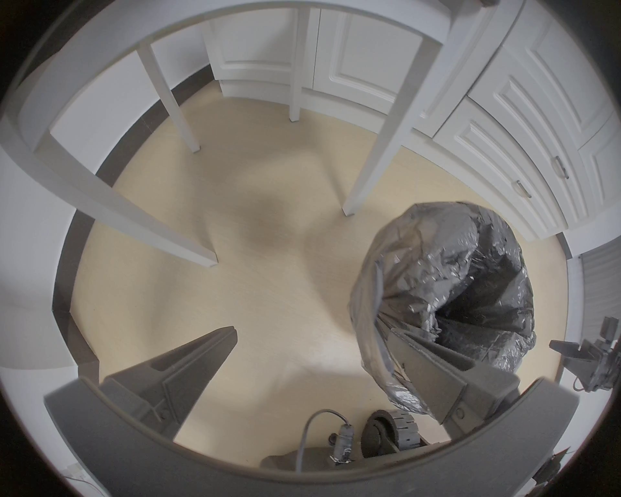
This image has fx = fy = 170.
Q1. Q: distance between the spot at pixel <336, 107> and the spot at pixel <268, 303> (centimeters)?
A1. They're about 60.7 centimetres apart.

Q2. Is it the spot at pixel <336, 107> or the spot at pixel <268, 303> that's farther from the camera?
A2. I'd go with the spot at pixel <336, 107>.

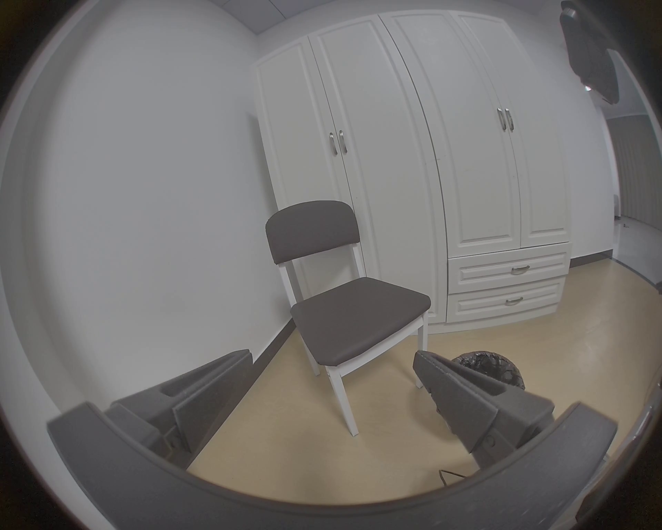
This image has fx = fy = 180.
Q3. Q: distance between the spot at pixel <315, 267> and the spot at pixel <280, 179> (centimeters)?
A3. They're about 49.7 centimetres apart.

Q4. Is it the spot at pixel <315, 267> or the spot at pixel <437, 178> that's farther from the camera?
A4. I'd go with the spot at pixel <315, 267>.

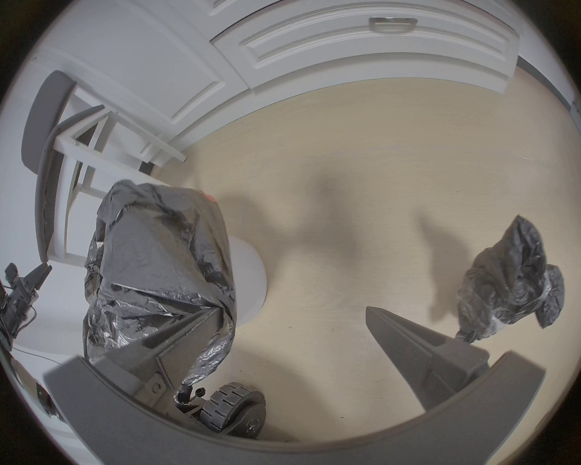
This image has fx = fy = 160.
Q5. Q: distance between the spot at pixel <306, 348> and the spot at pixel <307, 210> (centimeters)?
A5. They're about 24.1 centimetres apart.

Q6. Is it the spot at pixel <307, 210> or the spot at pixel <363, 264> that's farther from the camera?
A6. I'd go with the spot at pixel <307, 210>.

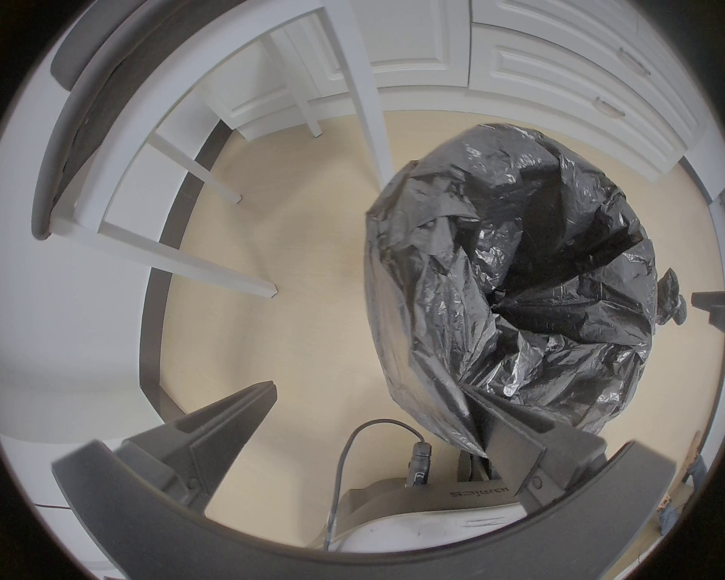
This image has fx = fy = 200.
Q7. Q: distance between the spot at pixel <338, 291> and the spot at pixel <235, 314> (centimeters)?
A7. They're about 29.3 centimetres apart.

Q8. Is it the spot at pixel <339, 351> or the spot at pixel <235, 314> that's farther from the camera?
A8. I'd go with the spot at pixel <235, 314>.

